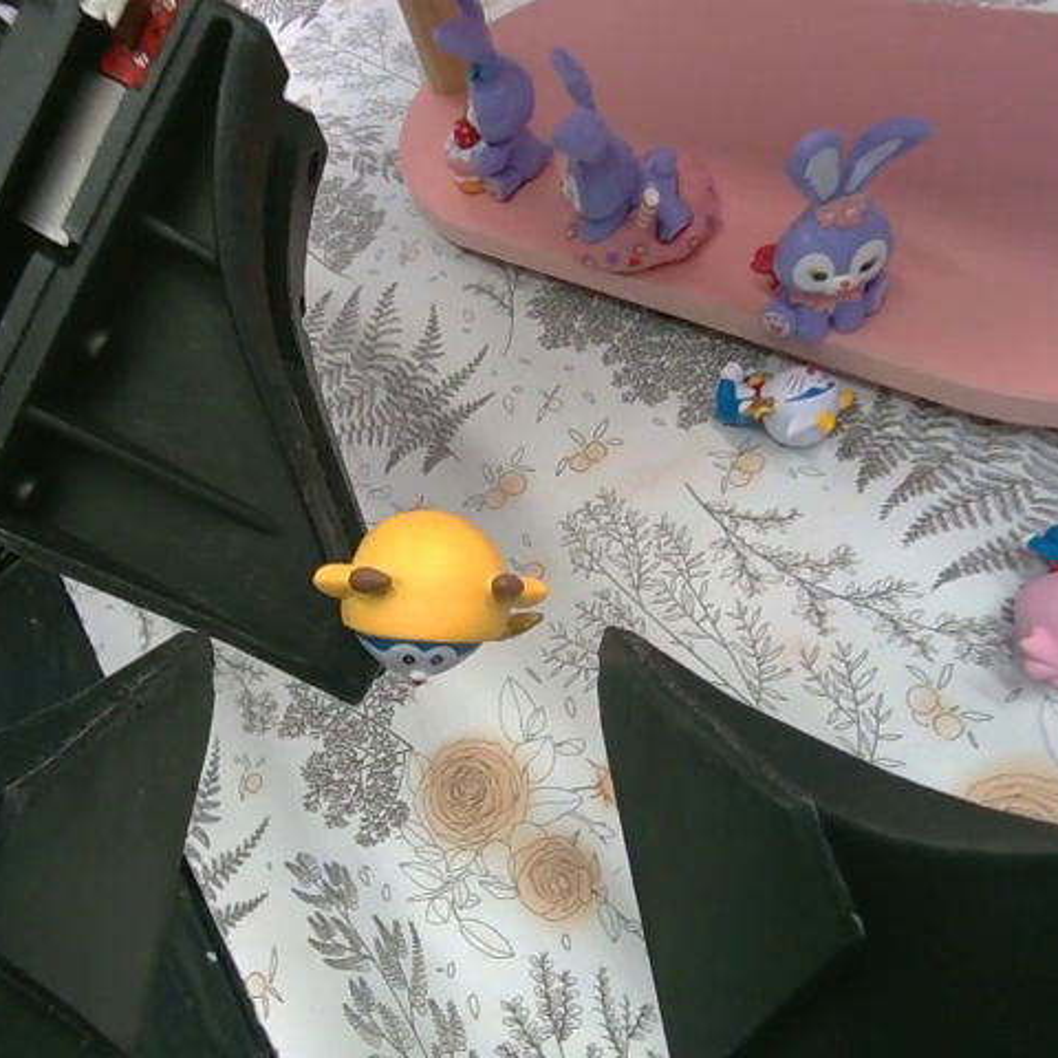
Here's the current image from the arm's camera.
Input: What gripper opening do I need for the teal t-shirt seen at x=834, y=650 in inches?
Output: No teal t-shirt in this image
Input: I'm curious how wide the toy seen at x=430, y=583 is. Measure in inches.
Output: 1.1
